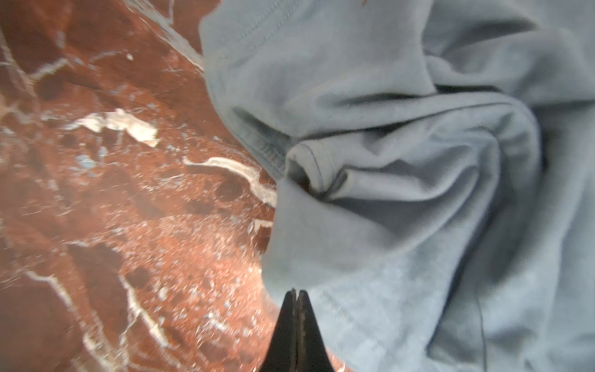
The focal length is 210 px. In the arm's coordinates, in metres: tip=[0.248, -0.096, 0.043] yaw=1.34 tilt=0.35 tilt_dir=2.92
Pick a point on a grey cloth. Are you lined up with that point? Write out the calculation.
Grey cloth: pixel (412, 112)
Where the gripper would land: (294, 274)
Gap right in the picture ≈ 0.054 m
Gap up in the picture ≈ 0.080 m
Picture right, in the arm's axes = (cos(yaw), sin(yaw)) = (cos(1.34), sin(1.34)) = (0.229, 0.973)
Picture up, in the arm's axes = (-sin(yaw), cos(yaw)) = (-0.973, 0.229)
Move = gap right * picture right + gap up * picture up = 0.054 * (0.229, 0.973) + 0.080 * (-0.973, 0.229) = (-0.065, 0.071) m
Goal = tip + move = (0.248, -0.096) + (-0.065, 0.071) = (0.183, -0.025) m
Length of the move = sqrt((-0.065)^2 + 0.071^2) = 0.096 m
Lined up (within 0.02 m)? 0.096 >= 0.02, so no
